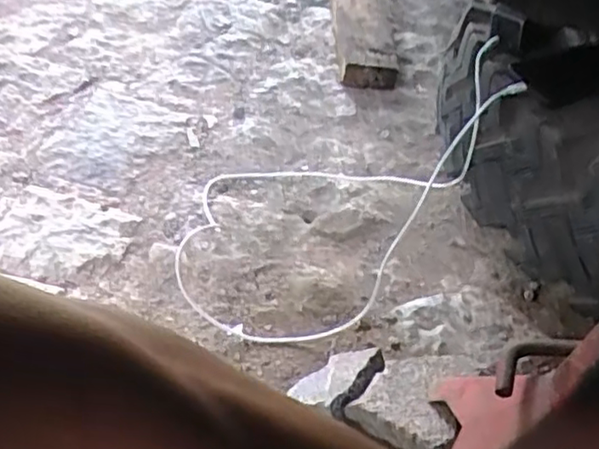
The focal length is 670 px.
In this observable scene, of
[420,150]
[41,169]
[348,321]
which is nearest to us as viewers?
[348,321]

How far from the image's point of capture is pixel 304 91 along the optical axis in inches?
45.69

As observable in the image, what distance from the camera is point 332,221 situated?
95.7cm

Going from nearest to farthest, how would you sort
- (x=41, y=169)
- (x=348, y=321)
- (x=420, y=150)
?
(x=348, y=321), (x=41, y=169), (x=420, y=150)

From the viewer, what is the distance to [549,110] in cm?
75.8

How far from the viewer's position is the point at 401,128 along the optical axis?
1.187 metres

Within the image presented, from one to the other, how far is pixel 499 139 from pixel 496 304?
0.670 ft

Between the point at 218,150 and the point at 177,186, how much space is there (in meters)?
0.096

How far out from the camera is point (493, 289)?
86.3 centimetres

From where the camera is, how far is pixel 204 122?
1.028 m

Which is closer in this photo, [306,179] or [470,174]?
[470,174]

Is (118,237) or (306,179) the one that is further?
(306,179)

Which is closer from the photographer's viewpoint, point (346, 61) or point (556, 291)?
point (556, 291)

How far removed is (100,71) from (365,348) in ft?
1.929

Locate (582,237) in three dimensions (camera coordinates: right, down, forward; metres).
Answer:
(0.303, 0.014, 0.726)

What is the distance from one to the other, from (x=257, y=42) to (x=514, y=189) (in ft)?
1.808

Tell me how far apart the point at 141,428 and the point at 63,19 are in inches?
38.12

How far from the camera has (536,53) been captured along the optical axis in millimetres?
832

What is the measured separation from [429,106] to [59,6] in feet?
1.997

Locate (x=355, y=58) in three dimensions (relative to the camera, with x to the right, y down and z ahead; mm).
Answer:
(96, -288, 1165)

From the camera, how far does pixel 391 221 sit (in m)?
0.960

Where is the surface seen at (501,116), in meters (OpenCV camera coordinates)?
(0.239, -0.128, 0.800)

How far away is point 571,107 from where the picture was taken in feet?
2.455
